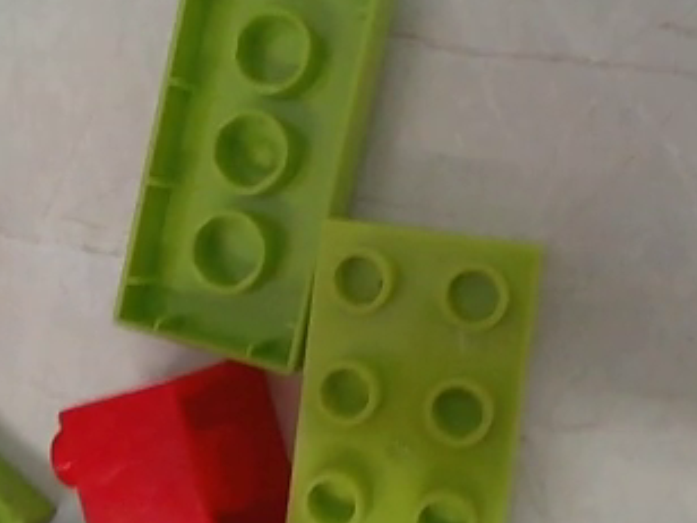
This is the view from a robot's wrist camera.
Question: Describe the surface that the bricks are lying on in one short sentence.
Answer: The bricks are lying on a pale greyish surface with faint thin lines.

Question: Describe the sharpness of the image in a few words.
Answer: Slightly soft and grainy.

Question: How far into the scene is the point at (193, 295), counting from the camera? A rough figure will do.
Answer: About 0.15m.

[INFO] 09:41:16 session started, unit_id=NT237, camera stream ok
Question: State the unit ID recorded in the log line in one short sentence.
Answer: The unit ID is NT237.

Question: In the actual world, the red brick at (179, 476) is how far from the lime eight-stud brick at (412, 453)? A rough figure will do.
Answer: About 0.03m.

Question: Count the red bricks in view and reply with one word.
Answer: One

